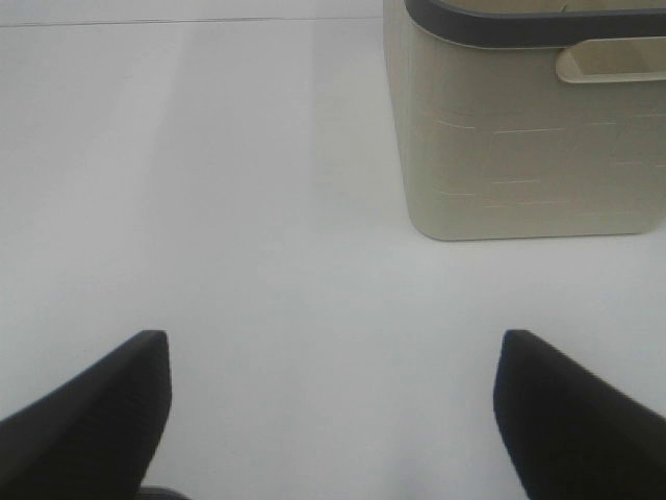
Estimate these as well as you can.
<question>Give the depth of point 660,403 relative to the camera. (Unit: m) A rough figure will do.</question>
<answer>0.38</answer>
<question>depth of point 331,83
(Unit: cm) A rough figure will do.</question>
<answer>63</answer>
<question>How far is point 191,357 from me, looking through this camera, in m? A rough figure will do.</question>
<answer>0.41</answer>
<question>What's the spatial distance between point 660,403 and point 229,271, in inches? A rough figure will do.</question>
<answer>14</answer>
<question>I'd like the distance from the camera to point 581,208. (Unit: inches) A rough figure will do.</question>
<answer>17</answer>
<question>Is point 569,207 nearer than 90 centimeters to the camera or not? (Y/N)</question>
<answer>Y</answer>
